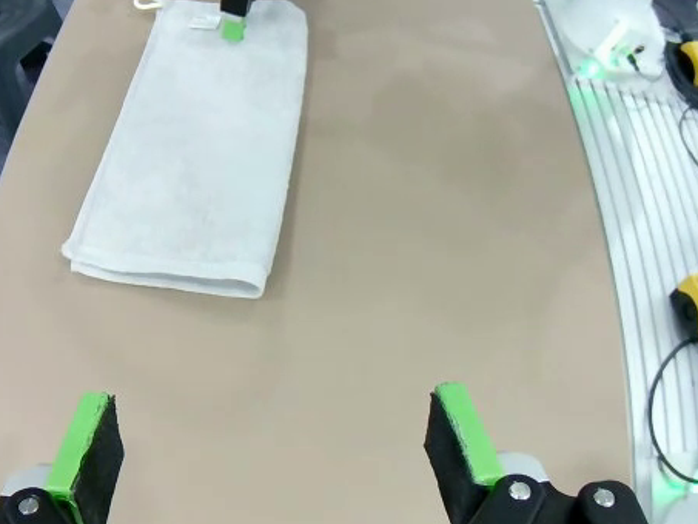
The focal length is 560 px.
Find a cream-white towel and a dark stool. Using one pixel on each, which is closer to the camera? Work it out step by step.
Cream-white towel: at (199, 147), depth ≈ 51.4 cm
Dark stool: at (5, 23), depth ≈ 124.8 cm
Depths: 51.4 < 124.8
Answer: cream-white towel
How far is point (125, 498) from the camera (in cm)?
37.7
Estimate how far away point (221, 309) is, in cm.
44.7
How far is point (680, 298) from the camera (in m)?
0.59
